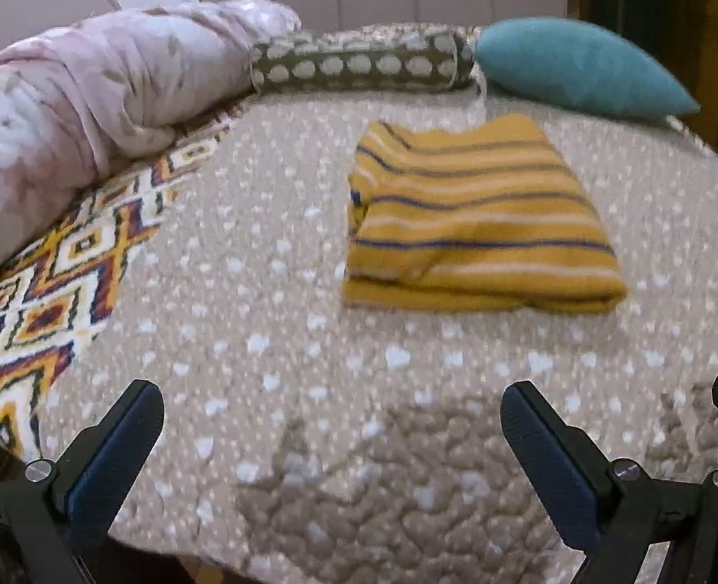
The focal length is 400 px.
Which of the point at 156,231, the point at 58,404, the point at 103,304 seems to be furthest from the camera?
the point at 156,231

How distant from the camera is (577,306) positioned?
26.1cm

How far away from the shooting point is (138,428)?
92 mm

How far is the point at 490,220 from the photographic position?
0.277 metres

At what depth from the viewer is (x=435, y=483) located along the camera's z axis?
0.196 meters

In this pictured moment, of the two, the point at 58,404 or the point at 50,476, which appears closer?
the point at 50,476

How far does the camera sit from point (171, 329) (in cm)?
28.1

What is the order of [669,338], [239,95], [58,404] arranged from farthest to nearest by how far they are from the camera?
1. [239,95]
2. [669,338]
3. [58,404]

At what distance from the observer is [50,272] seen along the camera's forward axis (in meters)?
0.359

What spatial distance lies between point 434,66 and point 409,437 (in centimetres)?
60.4

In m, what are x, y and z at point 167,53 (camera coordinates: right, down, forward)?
(-0.298, -0.375, 0.497)

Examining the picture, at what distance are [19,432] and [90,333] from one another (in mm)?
113

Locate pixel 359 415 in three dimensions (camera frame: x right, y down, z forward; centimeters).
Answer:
(0.1, 7.3, 22.7)

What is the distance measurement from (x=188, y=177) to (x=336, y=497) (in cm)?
44.7

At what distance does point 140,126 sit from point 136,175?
86 mm

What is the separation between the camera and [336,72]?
639mm

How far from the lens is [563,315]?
273 millimetres

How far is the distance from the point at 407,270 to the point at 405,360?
6.2 centimetres

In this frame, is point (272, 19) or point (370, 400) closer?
point (370, 400)

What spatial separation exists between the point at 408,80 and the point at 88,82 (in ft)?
1.699

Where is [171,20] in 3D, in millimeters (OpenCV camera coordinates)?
(-318, -466, 517)

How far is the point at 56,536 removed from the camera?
44 millimetres

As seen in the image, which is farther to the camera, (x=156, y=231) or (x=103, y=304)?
(x=156, y=231)
